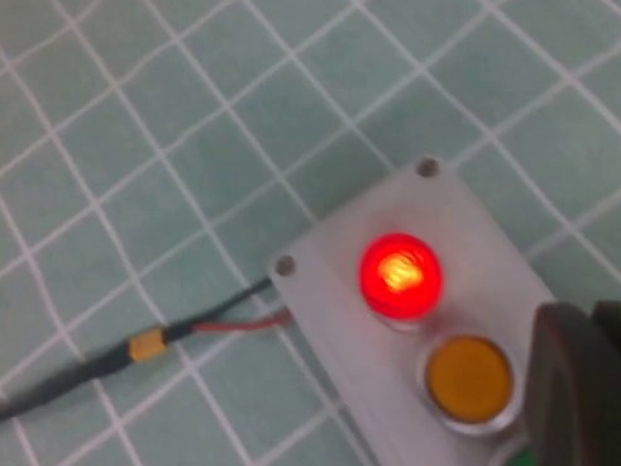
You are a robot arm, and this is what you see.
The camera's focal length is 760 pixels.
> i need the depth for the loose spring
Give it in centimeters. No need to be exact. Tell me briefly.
No loose spring in view, so I can't say.
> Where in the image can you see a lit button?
(400, 274)
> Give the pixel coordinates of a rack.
This photo doesn't show any rack.
